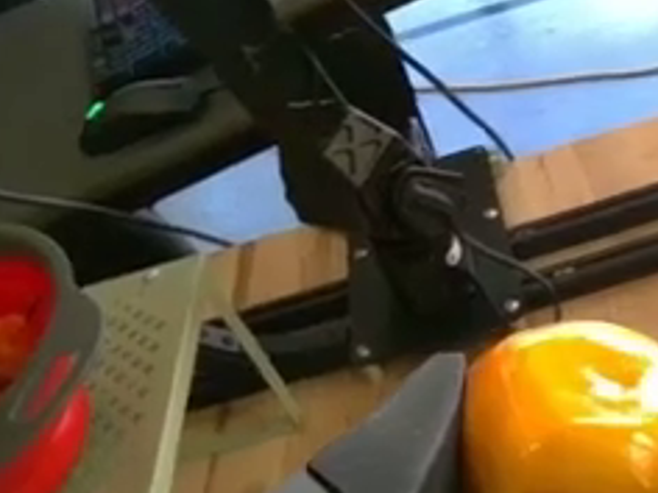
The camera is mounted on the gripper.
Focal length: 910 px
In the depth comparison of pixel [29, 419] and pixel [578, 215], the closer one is pixel [29, 419].
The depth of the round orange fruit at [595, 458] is 8 centimetres.
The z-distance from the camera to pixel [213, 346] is 68 centimetres.
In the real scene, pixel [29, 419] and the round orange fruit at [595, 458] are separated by 33 centimetres, point to point.
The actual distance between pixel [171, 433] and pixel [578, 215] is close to 35 centimetres.
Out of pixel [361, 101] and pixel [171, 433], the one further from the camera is pixel [361, 101].
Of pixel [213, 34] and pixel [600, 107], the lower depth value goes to pixel [213, 34].
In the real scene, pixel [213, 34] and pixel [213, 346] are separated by 27 centimetres, point to point.
